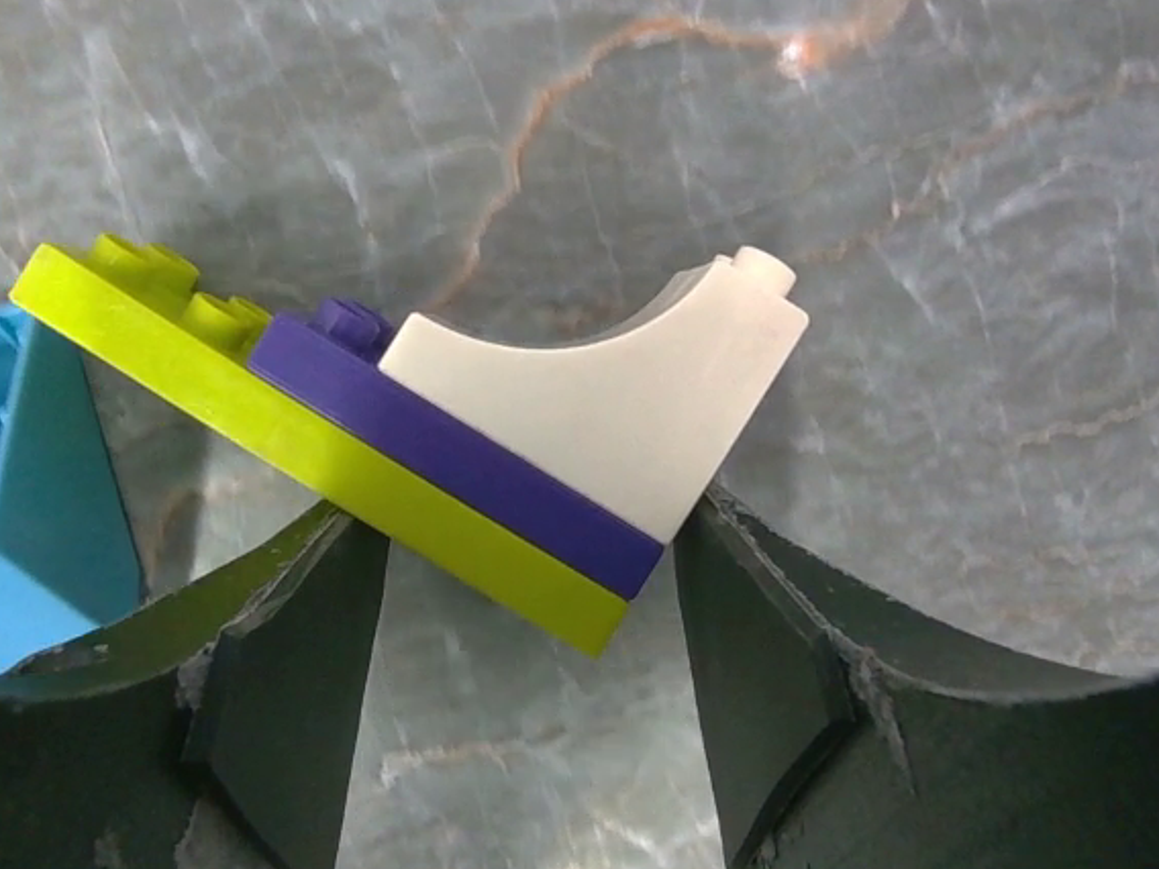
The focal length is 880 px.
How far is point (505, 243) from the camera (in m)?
0.152
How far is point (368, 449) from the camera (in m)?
0.118
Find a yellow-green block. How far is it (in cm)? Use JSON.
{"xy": [111, 296], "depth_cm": 11.5}
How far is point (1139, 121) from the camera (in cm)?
15.2
